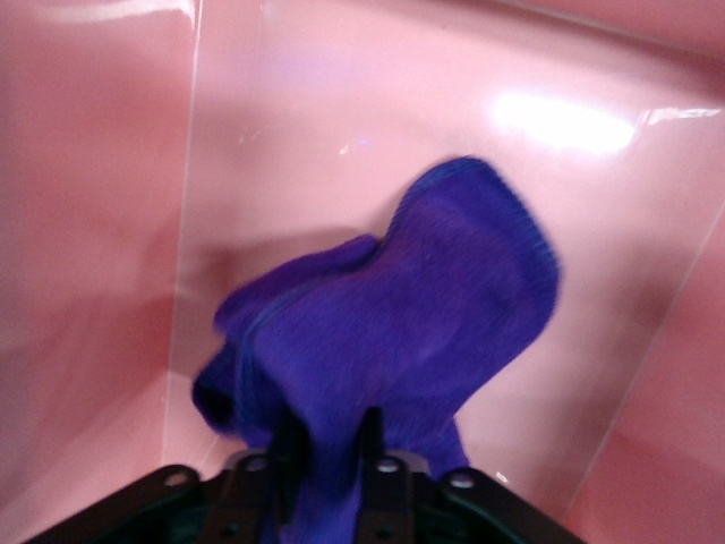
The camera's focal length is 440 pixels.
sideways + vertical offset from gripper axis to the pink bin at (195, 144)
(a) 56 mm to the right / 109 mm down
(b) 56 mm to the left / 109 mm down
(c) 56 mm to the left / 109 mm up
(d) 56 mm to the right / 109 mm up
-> (c)
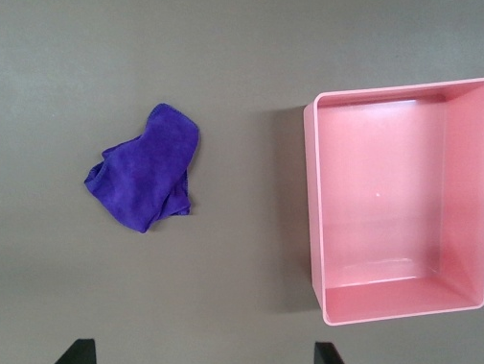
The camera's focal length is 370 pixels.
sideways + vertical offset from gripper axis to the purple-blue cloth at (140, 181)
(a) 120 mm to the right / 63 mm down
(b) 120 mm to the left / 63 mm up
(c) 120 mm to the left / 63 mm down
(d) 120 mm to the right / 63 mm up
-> (b)
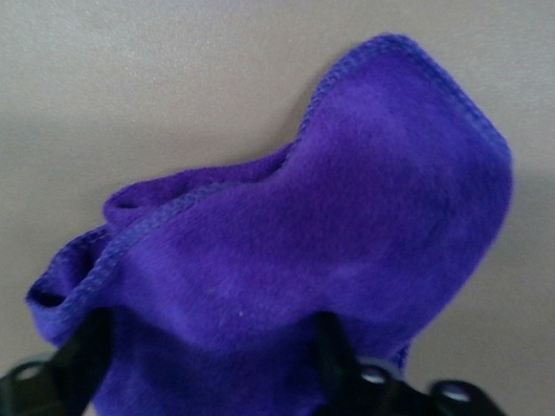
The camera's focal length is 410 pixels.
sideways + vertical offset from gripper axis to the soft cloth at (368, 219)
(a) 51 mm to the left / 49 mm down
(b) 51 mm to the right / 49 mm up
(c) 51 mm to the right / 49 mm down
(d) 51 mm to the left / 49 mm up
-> (b)
